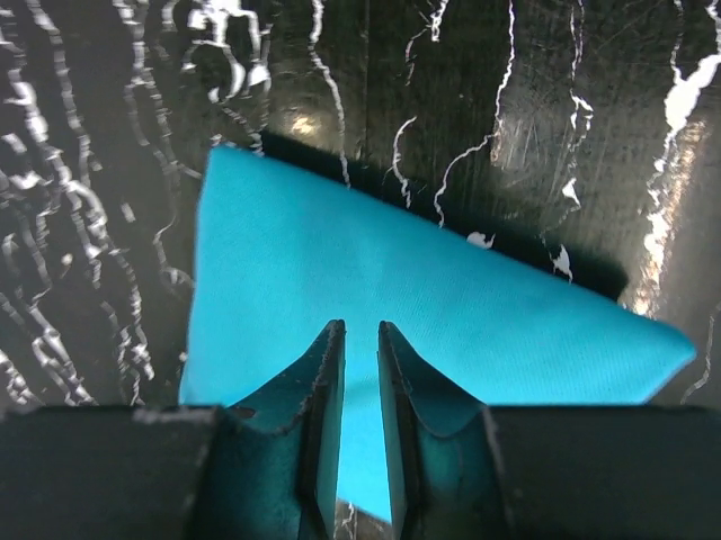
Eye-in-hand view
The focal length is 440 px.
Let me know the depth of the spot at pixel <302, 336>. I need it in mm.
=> 197
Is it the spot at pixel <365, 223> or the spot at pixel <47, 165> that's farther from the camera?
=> spot at pixel <47, 165>
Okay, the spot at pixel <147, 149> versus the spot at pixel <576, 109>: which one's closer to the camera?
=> spot at pixel <576, 109>
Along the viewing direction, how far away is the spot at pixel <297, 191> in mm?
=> 184
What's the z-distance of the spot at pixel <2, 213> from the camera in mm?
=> 256
